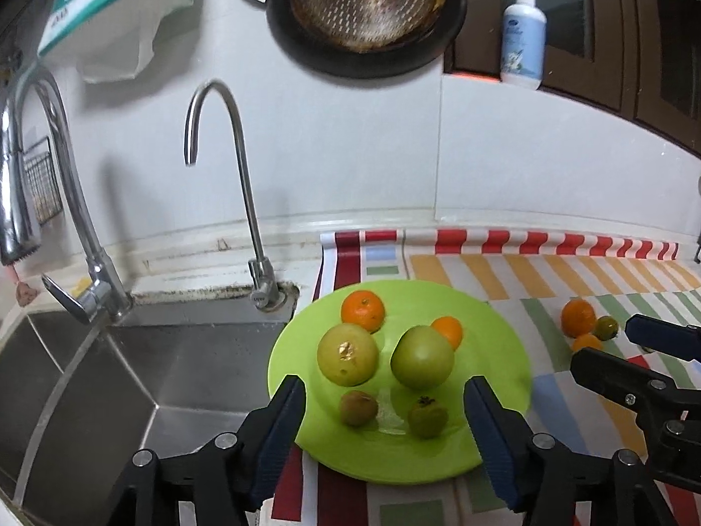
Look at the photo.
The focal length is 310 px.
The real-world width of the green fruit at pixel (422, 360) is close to 44 millimetres.
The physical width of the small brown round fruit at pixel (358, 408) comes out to 27 millimetres.
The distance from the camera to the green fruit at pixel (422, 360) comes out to 212 millimetres.
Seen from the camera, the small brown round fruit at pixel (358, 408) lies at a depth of 204 millimetres.
